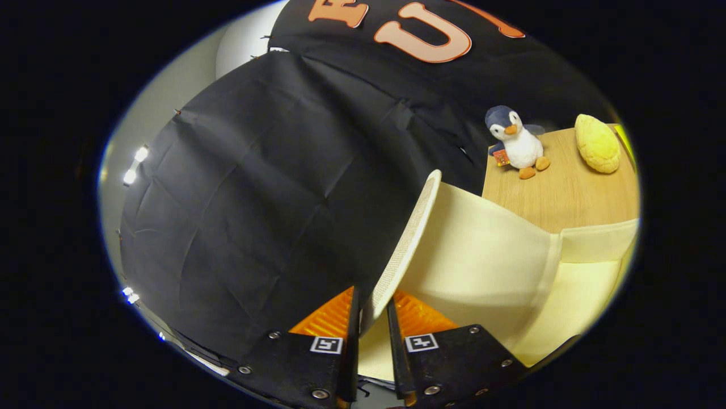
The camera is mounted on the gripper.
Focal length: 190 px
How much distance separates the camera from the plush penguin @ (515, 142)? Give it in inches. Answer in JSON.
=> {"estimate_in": 12.7}
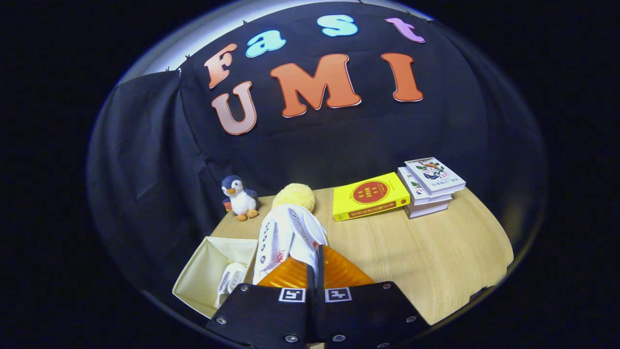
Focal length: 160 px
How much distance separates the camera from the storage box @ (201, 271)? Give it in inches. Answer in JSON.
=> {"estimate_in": 10.1}
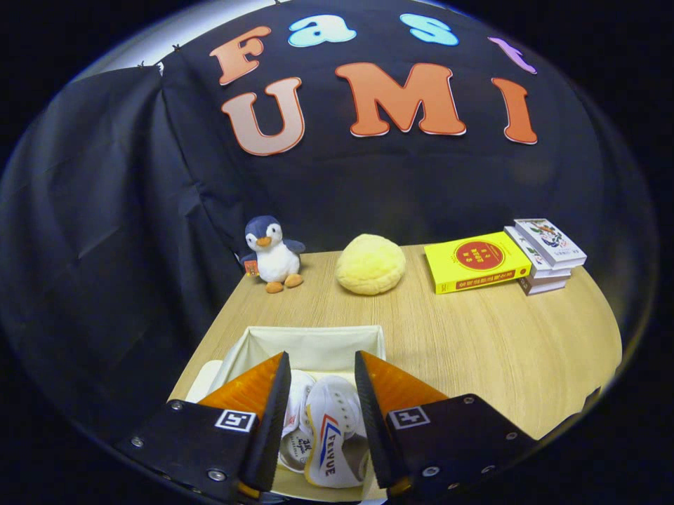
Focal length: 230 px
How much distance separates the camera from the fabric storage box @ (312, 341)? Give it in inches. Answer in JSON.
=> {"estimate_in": 11.1}
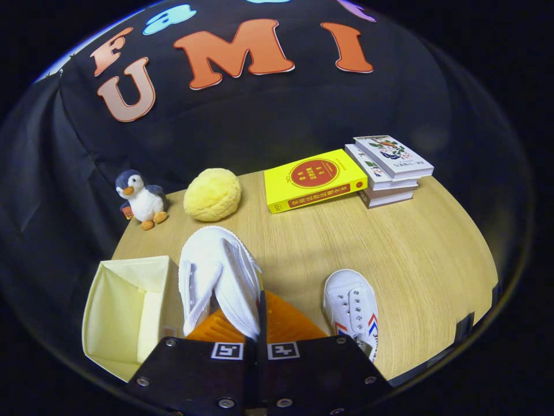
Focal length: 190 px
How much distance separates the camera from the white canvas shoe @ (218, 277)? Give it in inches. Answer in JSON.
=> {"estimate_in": 4.3}
